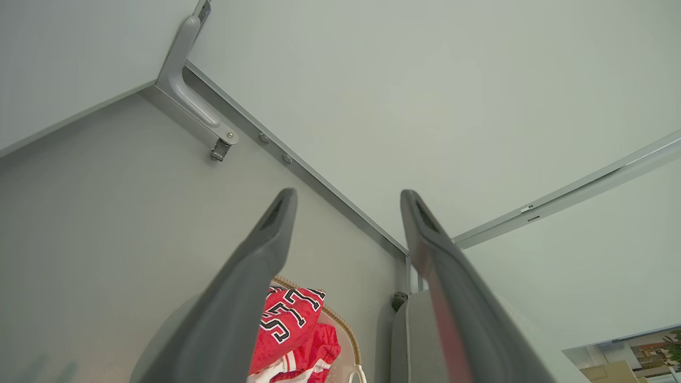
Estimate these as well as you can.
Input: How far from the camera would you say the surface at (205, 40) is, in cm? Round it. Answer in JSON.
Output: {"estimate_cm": 61}
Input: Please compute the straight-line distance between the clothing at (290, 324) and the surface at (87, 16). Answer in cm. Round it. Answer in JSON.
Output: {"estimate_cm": 47}
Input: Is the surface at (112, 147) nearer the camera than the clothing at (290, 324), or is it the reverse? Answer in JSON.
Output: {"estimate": "clothing at (290, 324)"}
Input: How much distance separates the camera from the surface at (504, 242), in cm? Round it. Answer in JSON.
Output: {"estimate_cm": 86}
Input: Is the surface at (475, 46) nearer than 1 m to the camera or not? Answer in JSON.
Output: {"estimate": true}
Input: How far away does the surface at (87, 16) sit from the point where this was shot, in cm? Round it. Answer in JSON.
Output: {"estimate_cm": 29}
